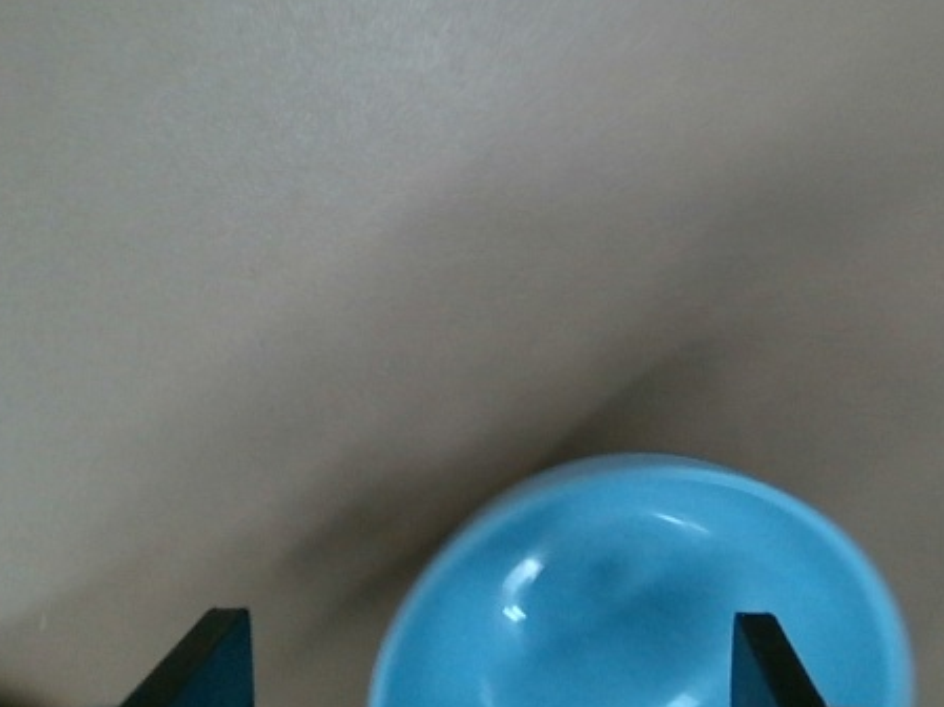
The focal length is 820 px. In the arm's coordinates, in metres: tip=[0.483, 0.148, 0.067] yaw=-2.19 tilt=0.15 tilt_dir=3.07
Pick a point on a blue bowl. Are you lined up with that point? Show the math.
Blue bowl: at (638, 653)
Going straight down, the gripper lands at: (491, 473)
Error right in the picture ≈ 0.042 m
Error up in the picture ≈ -0.056 m
Picture right, in the arm's axes = (cos(yaw), sin(yaw)) = (cos(-2.19), sin(-2.19)) = (-0.580, -0.814)
Picture up, in the arm's axes = (-sin(yaw), cos(yaw)) = (0.814, -0.580)
Move = error right × picture right + error up × picture up = 0.042 × (-0.580, -0.814) + (-0.056) × (0.814, -0.580) = (-0.070, -0.002) m
New position = tip + move = (0.483, 0.148) + (-0.070, -0.002) = (0.413, 0.146) m
Distance to move = √((-0.070)² + (-0.002)²) = 0.070 m
Lined up (within 0.02 m)? 0.070 ≥ 0.02, so no
